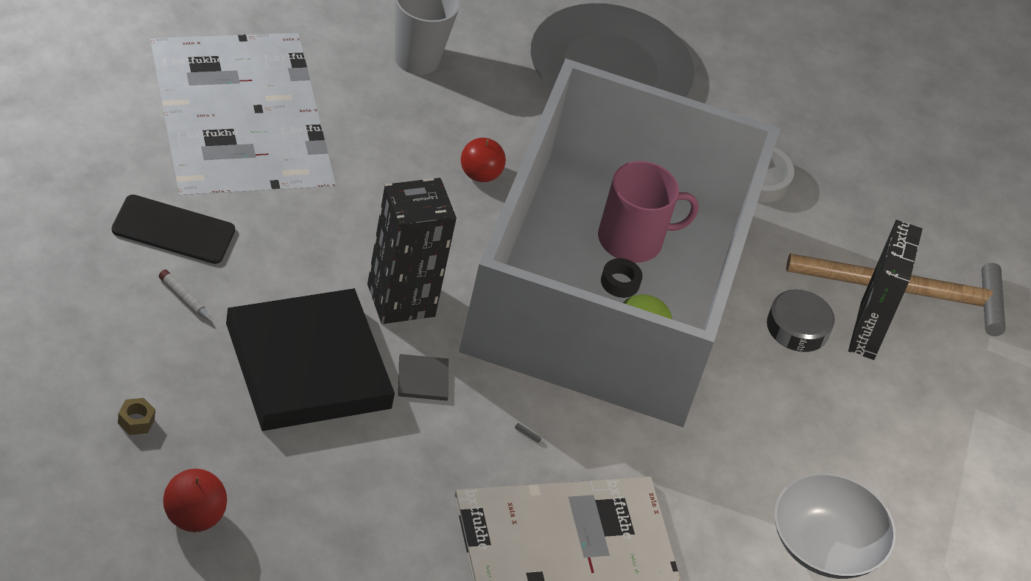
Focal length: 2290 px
### What's the depth of the can at (800, 321) in this frame? Answer in meters.
3.00

### Tell me the distance from the viewpoint to the box at (309, 359). Answer in meters.
2.82

### Checking: how far is the spot at pixel (657, 144) from my camera right now? Answer in meters.
3.10

### If you stretched a string from the can at (800, 321) straight to the hammer at (919, 286), how long would it be? Answer in meters.
0.20

### At what distance from the camera does the hammer at (919, 286) appear? Answer in meters.
3.09

### distance from the box at (309, 359) to the spot at pixel (96, 503)? Answer in meters.
0.32

### does the spot at pixel (599, 335) exceed 6.5 metres in distance from the camera
Answer yes or no.
No.

